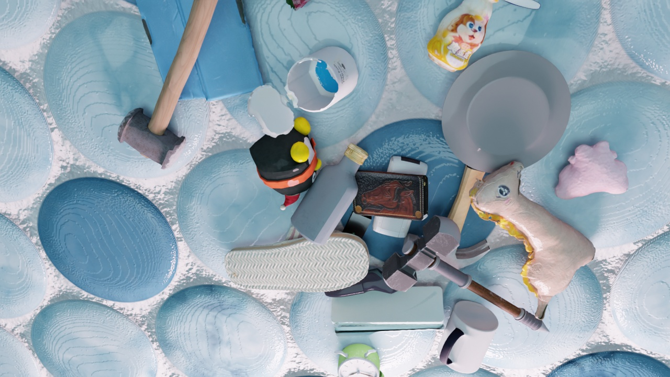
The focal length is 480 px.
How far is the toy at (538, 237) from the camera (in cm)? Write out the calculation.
Endpoints: (498, 168), (566, 286)
Real size ≈ 21.1 cm
Size in pixels = √((566 - 498)² + (286 - 168)²) = 136 px
Depth = focal length · real size / size in pixels = 480 · 21.1 / 136 = 74.5 cm
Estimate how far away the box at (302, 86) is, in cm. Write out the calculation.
Endpoints: (257, 121), (353, 57)
Real size ≈ 15.9 cm
Size in pixels = √((353 - 257)² + (121 - 57)²) = 115 px
Depth = focal length · real size / size in pixels = 480 · 15.9 / 115 = 66.4 cm
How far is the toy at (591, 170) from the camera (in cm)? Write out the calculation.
Endpoints: (555, 187), (628, 187)
Real size ≈ 10.8 cm
Size in pixels = 628 - 555 = 73 px
Depth = focal length · real size / size in pixels = 480 · 10.8 / 73 = 71.0 cm
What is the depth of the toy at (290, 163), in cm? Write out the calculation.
Endpoints: (263, 135), (297, 200)
Real size ≈ 11.3 cm
Size in pixels = √((297 - 263)² + (200 - 135)²) = 73 px
Depth = focal length · real size / size in pixels = 480 · 11.3 / 73 = 74.3 cm
